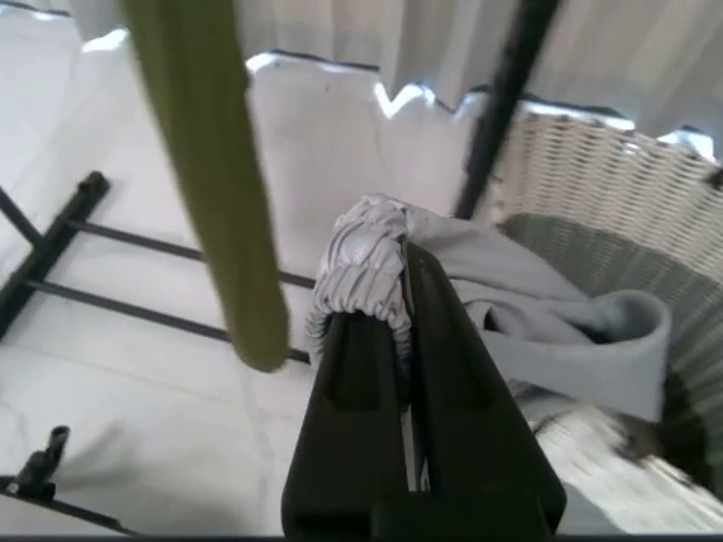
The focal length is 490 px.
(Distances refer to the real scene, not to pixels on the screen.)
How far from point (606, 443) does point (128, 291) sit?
0.824m

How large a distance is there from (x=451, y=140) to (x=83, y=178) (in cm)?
83.6

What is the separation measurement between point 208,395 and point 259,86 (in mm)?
789

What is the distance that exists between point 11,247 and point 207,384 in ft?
1.675

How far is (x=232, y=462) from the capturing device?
2.498ft

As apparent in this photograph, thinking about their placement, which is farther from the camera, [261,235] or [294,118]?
[294,118]

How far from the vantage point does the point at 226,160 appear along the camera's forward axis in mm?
316

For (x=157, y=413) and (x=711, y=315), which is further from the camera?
(x=157, y=413)

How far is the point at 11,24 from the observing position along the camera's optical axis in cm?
130.3

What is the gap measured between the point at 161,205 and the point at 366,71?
61.8 cm

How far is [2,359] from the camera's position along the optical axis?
819mm

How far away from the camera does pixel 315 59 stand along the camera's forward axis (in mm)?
1247

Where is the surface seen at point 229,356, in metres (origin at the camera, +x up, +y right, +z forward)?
(-0.150, -0.232, 0.852)

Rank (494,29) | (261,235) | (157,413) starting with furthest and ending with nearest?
(494,29), (157,413), (261,235)

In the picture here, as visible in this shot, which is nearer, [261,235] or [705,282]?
[261,235]

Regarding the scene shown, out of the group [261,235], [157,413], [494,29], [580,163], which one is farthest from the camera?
[494,29]

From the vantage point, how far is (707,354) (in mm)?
651

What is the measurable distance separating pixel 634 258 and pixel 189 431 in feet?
2.341

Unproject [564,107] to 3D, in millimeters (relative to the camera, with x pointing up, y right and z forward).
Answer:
(397, 491, 1187)

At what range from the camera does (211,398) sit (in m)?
0.812

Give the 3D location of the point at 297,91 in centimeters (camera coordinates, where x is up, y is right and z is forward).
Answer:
(45.4, -16.2, 122.4)

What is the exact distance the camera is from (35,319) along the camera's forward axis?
34.04 inches

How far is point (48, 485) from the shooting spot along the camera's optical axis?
684 millimetres
